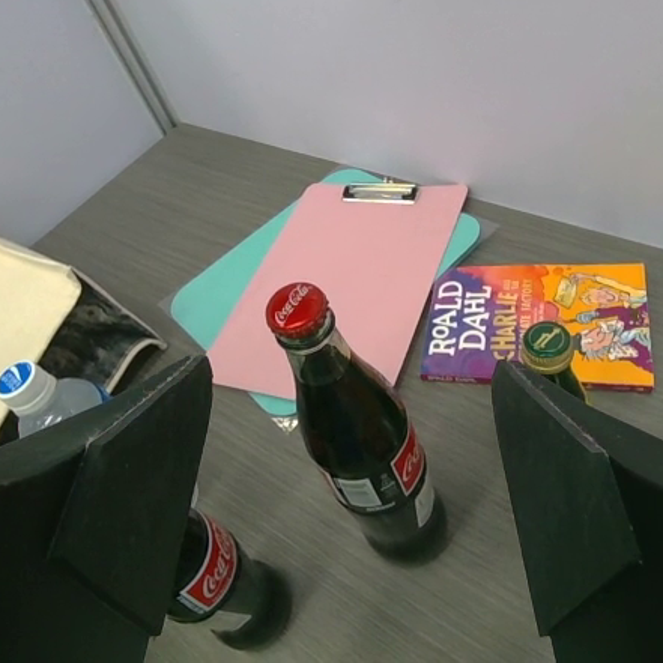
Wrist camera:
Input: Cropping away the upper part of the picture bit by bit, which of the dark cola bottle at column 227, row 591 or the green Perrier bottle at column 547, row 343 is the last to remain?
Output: the dark cola bottle
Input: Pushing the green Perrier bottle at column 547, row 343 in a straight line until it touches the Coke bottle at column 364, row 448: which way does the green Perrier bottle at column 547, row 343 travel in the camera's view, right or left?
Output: left
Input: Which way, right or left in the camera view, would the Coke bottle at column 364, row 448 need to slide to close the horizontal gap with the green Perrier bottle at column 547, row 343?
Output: right
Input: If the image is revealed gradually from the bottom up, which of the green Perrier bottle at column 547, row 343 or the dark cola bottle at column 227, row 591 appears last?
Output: the green Perrier bottle
